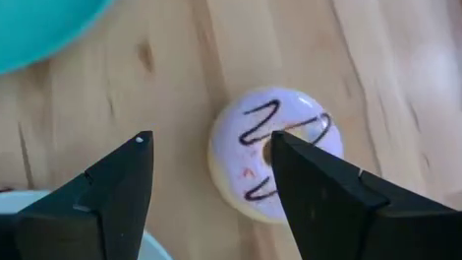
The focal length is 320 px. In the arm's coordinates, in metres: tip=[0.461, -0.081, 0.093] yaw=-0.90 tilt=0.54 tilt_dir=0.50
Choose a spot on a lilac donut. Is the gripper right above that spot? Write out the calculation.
Lilac donut: pixel (240, 150)
Going straight down, the gripper lands at: (190, 148)
Gap right in the image ~ 0.027 m
Gap up in the image ~ -0.002 m
Image right, in the arm's axes = (cos(yaw), sin(yaw)) = (cos(-0.90), sin(-0.90)) = (0.622, -0.783)
Image up, in the arm's axes = (-sin(yaw), cos(yaw)) = (0.783, 0.622)
Move = gap right * image right + gap up * image up = 0.027 * (0.622, -0.783) + (-0.002) * (0.783, 0.622) = (0.015, -0.022) m
Goal = tip + move = (0.461, -0.081) + (0.015, -0.022) = (0.476, -0.103) m
Distance to move = sqrt(0.015**2 + (-0.022)**2) = 0.027 m
Lined up (within 0.02 m)? 0.027 >= 0.02, so no
